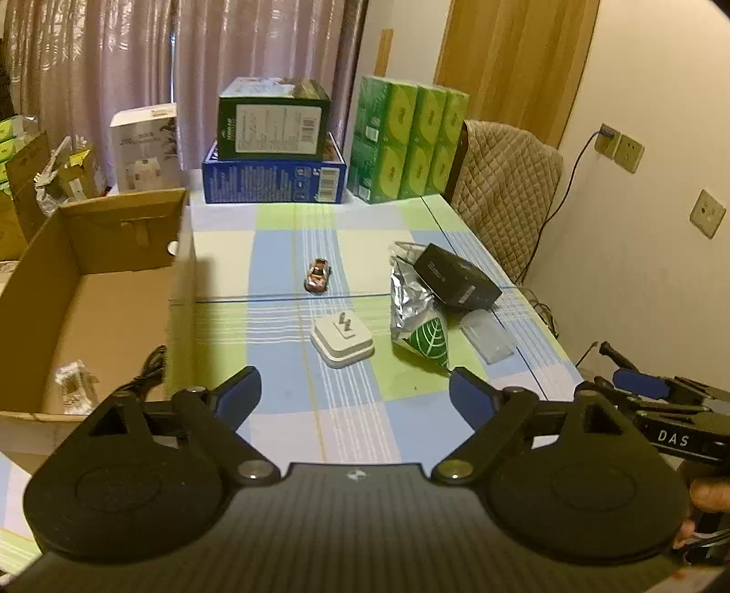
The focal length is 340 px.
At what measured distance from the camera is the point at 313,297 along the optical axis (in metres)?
0.47

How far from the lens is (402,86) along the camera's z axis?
56.4cm

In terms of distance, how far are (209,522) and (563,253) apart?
1165 millimetres

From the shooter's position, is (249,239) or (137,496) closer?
(137,496)

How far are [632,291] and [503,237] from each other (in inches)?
17.73

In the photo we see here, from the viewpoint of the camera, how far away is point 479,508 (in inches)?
1.87

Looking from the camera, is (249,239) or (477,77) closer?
(249,239)

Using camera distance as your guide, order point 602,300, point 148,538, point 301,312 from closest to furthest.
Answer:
point 148,538 < point 301,312 < point 602,300

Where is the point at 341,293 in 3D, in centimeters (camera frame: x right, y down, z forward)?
(-2.2, 0.7, 49.1)

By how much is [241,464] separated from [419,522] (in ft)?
0.12

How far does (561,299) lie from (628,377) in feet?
2.99

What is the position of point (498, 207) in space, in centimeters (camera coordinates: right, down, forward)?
(42.6, -24.3, 93.7)

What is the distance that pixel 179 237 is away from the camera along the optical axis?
317 mm

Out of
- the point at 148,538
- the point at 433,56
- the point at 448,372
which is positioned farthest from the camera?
the point at 433,56

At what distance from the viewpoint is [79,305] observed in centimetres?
37.1

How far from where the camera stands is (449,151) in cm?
74.6

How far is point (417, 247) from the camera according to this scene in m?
0.52

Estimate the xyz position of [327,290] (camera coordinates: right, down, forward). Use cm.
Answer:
(-4.1, 0.3, 49.1)

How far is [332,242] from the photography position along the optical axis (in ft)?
1.91

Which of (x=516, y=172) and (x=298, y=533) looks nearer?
(x=298, y=533)

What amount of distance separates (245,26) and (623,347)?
1861mm

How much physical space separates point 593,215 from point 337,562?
3.597 feet

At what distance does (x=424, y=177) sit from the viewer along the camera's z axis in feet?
2.47
